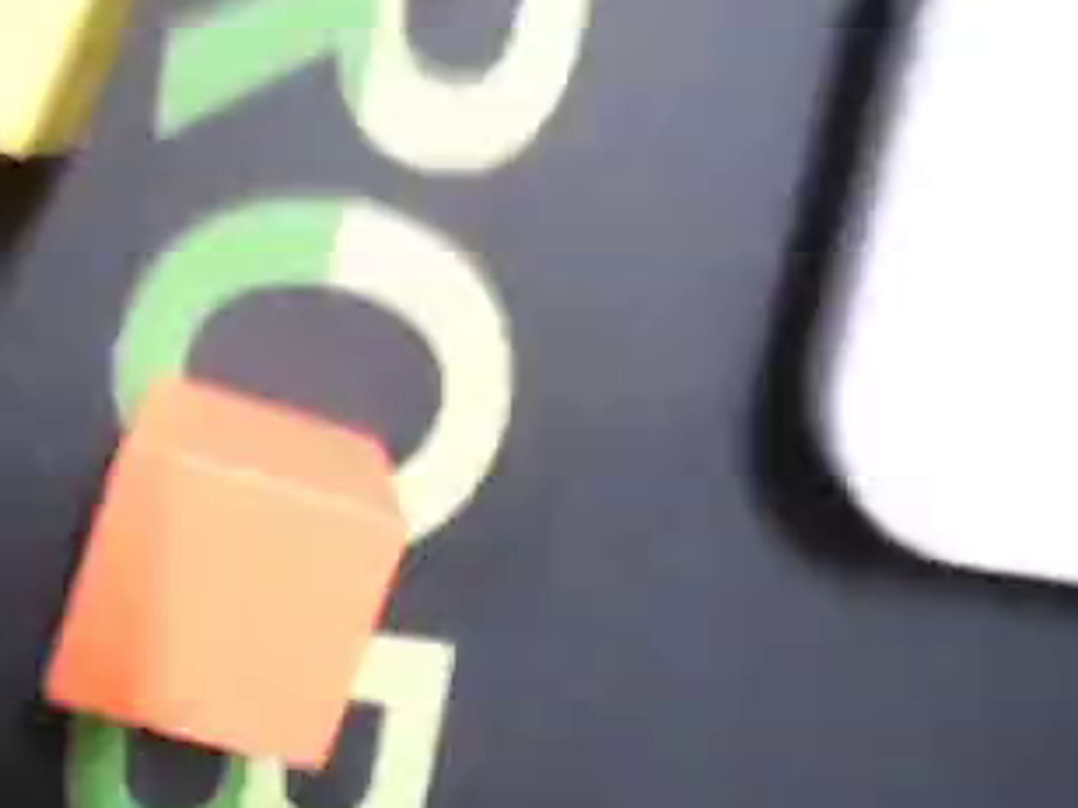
- breadth of the orange block: 1.0 inches
